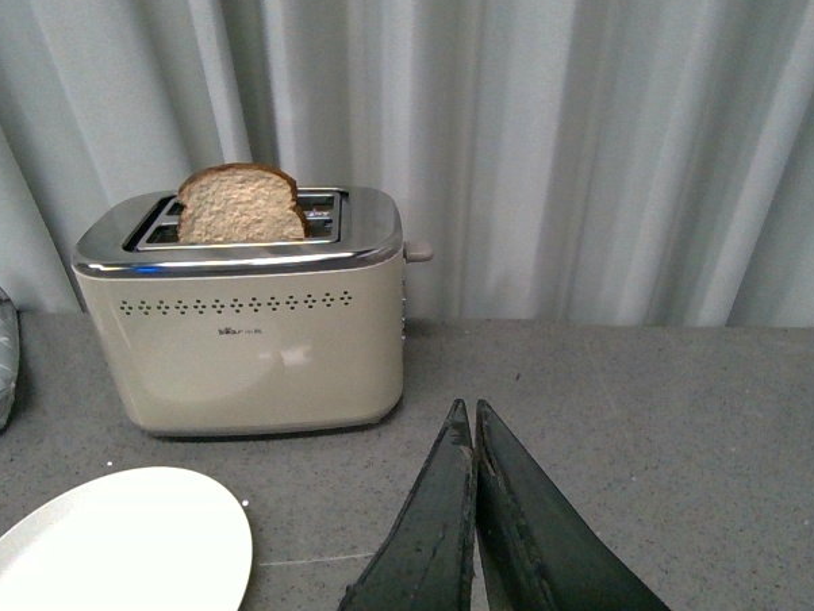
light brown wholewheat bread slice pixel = column 242, row 206
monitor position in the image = monitor not found
